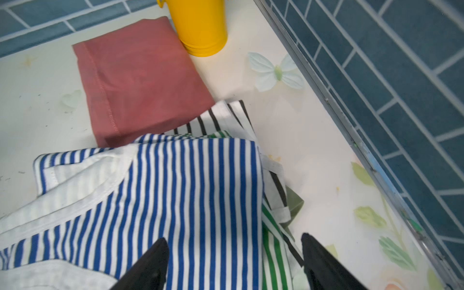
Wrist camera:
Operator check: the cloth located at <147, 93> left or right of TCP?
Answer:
Going by the photo, left.
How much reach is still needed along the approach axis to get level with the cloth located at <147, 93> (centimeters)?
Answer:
Around 20.8 cm forward.
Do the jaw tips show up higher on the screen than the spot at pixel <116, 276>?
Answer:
Yes.
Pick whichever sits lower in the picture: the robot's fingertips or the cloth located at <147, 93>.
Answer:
In the picture, the robot's fingertips appear lower than the cloth located at <147, 93>.
